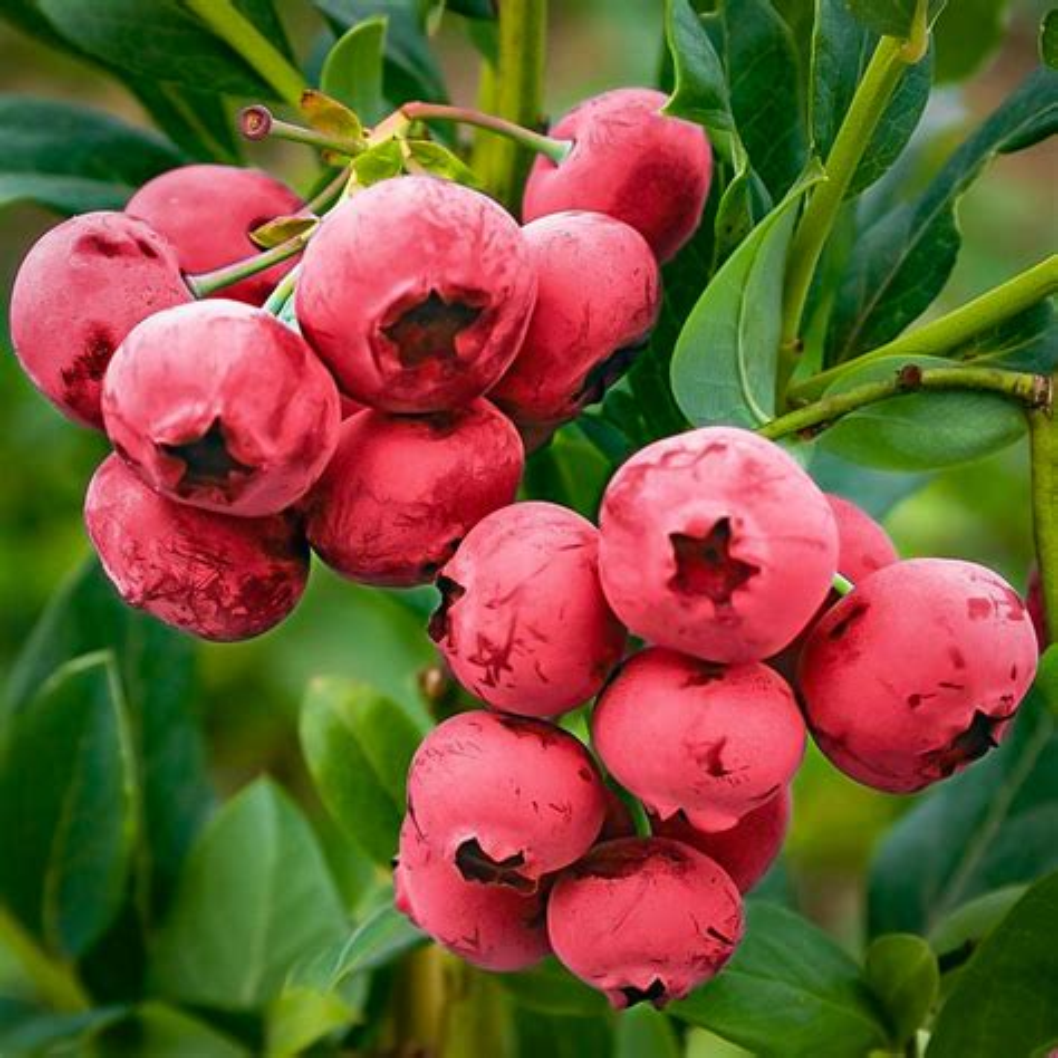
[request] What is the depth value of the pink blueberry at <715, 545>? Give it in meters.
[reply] 0.186 m
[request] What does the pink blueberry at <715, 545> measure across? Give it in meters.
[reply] 0.015 m
